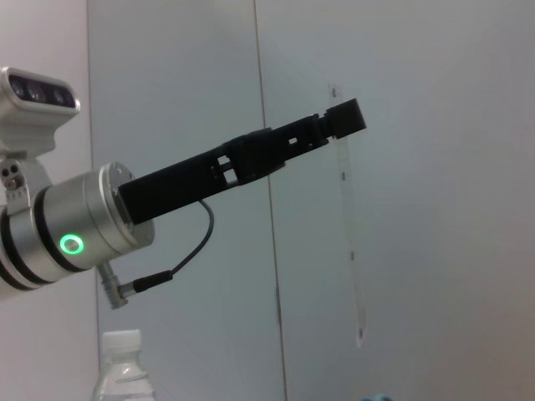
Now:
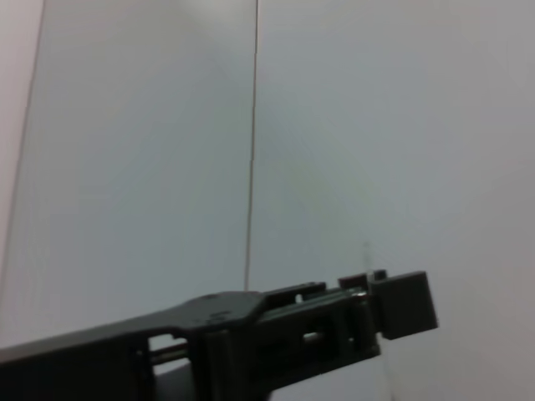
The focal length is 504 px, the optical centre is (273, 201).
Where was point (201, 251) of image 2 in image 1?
[236, 192]
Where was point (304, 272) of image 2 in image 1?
[313, 197]
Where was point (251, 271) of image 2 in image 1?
[273, 201]
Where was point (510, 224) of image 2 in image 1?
[462, 135]
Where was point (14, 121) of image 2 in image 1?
[82, 107]
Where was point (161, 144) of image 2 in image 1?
[195, 110]
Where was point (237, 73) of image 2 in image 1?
[246, 41]
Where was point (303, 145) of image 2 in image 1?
[302, 94]
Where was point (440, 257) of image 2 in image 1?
[411, 170]
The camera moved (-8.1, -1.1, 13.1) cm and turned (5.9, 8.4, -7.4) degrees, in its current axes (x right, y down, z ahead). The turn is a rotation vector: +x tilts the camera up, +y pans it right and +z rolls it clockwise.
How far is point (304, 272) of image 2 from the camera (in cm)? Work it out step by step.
Same point in image 1: (313, 197)
Lens distortion: small
With the camera's turn undone = (313, 197) rotated by (-5.9, -8.4, 7.4) degrees = (236, 249)
Shift in x = 236 − 304 = -68 px
Pixels from centre = 236 − 273 = -37 px
Depth = (focal length × move right − pixels from centre × move ahead) / shift = (504 × (-8.1) − (-37) × 13.1) / (-68) = (-4082.4 − (-484.7)) / (-68) = -3597.7 / (-68) = 52.9 cm
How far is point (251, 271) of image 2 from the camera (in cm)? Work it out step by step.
Same point in image 1: (273, 201)
Lens distortion: small
With the camera's turn undone = (273, 201) rotated by (-5.9, -8.4, 7.4) degrees = (195, 248)
Shift in x = 195 − 251 = -56 px
Pixels from centre = 195 − 273 = -78 px
Depth = (focal length × move right − pixels from centre × move ahead) / shift = (504 × (-8.1) − (-78) × 13.1) / (-56) = (-4082.4 − (-1021.8)) / (-56) = -3060.6 / (-56) = 54.7 cm
